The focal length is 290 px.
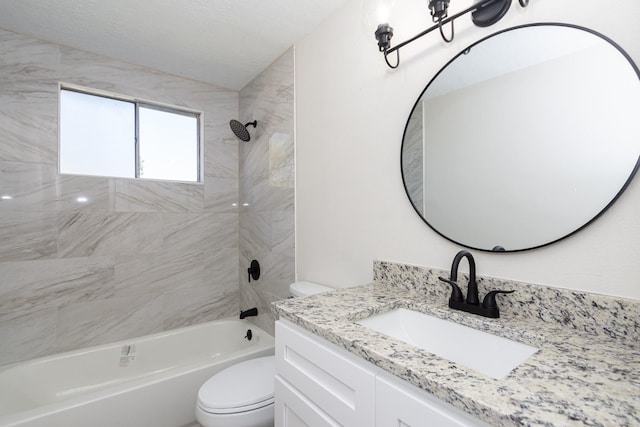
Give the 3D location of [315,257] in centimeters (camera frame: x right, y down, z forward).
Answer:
(-3, 28, 183)

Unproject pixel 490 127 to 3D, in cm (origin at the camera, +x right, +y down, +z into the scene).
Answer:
(60, -30, 102)

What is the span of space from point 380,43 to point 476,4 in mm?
372

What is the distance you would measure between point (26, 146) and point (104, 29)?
92 centimetres

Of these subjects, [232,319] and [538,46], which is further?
[232,319]

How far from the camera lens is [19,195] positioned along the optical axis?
6.11 feet

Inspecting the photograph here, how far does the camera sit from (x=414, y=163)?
4.10 ft

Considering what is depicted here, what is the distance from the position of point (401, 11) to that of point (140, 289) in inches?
99.2

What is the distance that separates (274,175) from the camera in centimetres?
222

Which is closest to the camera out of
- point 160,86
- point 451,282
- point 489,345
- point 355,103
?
point 489,345

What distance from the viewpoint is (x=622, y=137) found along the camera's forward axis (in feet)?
2.52

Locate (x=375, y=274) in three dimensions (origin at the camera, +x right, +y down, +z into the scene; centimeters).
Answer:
(26, 29, 138)

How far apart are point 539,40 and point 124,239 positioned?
2640 mm

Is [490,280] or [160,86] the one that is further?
[160,86]

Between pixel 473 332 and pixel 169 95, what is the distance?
266cm

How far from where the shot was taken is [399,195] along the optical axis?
132 centimetres

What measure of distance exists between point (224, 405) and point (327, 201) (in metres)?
1.13

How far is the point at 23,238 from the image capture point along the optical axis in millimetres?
1876

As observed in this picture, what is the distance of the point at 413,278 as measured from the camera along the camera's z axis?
1.22 m

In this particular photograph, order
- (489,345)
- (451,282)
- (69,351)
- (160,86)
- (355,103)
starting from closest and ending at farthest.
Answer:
(489,345), (451,282), (355,103), (69,351), (160,86)

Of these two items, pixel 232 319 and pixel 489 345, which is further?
pixel 232 319

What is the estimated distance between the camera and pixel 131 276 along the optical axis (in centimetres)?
223

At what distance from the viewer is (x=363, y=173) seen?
149 centimetres
